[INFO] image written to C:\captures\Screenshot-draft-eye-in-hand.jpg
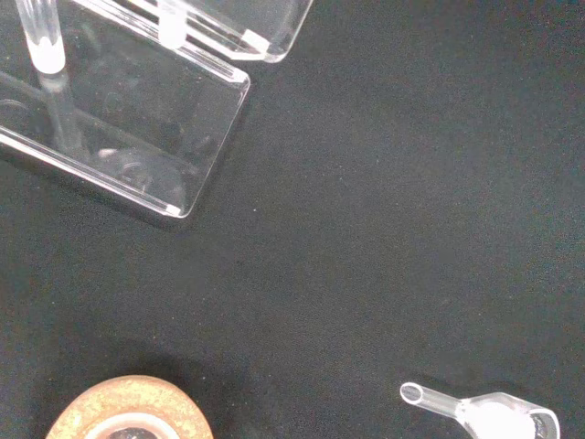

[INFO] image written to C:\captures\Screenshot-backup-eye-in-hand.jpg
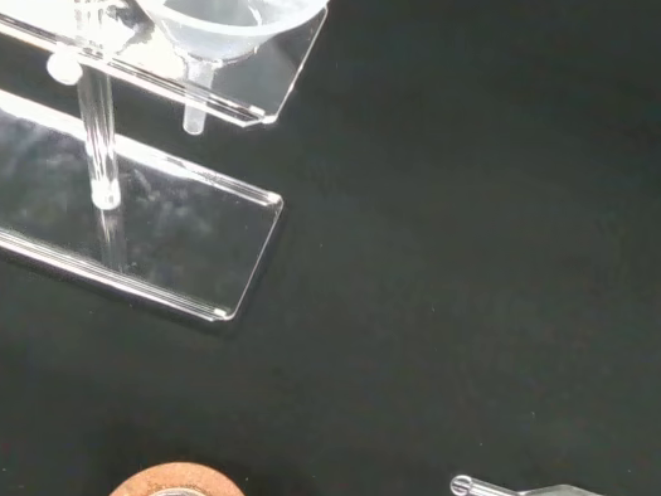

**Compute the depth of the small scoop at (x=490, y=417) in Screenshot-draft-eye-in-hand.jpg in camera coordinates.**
Approx. 34.0 cm.

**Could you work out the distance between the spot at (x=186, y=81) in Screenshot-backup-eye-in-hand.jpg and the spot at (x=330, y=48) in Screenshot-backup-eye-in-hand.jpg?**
Approx. 28.3 cm.

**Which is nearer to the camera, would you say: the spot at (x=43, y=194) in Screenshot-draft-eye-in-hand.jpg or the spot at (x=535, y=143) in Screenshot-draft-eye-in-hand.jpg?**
The spot at (x=43, y=194) in Screenshot-draft-eye-in-hand.jpg.

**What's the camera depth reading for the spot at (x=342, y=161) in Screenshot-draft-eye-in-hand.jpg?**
Approx. 35.1 cm.

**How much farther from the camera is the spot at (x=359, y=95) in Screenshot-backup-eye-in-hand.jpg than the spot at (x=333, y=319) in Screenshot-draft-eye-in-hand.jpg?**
23.2 cm.

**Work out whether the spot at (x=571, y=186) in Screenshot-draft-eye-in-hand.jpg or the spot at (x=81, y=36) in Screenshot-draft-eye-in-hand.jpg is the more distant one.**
The spot at (x=571, y=186) in Screenshot-draft-eye-in-hand.jpg.

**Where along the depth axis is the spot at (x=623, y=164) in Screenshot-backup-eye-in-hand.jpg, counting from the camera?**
Approx. 57.5 cm.

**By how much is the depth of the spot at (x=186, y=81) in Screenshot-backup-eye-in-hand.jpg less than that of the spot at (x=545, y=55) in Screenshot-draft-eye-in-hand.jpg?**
9.8 cm.

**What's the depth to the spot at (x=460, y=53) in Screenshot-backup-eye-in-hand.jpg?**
Approx. 60.3 cm.

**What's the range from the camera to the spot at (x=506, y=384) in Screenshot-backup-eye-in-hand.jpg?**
Approx. 46.7 cm.

